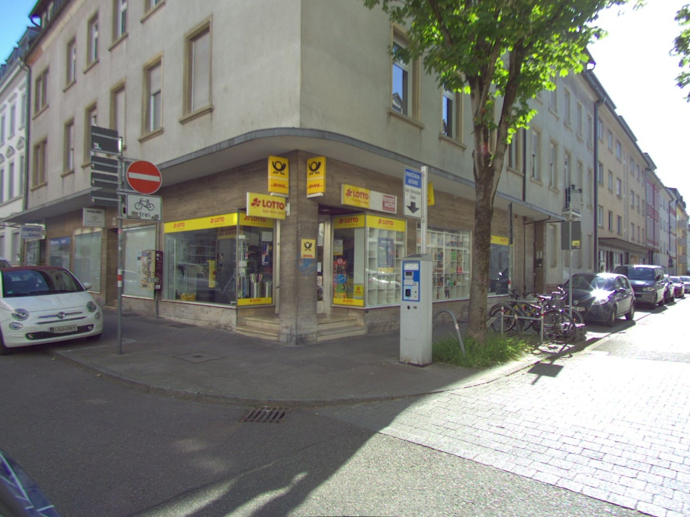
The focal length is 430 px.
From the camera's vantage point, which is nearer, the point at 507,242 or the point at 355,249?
the point at 355,249

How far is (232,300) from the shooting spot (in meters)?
10.1

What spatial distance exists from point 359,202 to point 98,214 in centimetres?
1007

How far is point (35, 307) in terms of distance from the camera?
298 inches

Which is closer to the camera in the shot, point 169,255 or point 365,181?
point 365,181

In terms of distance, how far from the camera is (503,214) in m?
15.2

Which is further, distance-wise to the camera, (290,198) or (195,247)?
(195,247)

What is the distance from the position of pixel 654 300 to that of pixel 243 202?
1831cm

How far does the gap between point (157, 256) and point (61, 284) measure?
119 inches

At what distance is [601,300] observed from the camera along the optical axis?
40.5 ft

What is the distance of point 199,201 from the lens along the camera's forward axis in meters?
10.4

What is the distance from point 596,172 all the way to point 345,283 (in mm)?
22901

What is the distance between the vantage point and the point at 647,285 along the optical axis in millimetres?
18604

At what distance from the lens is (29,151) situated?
72.3 ft

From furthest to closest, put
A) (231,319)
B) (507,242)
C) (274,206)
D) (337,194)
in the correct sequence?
(507,242) > (231,319) > (337,194) > (274,206)

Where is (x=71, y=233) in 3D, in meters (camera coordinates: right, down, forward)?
(-10.66, -0.96, 16.93)

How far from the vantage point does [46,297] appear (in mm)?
7905

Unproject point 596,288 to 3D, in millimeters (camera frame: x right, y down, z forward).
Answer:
(7634, 879, 12947)

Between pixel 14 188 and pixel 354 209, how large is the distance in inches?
936

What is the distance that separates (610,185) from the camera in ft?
99.0

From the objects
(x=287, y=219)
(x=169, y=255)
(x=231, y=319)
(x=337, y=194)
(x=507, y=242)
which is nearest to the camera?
(x=337, y=194)

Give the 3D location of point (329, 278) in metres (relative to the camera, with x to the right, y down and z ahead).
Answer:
(-0.36, 0.47, 10.14)

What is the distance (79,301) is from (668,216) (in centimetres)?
6924
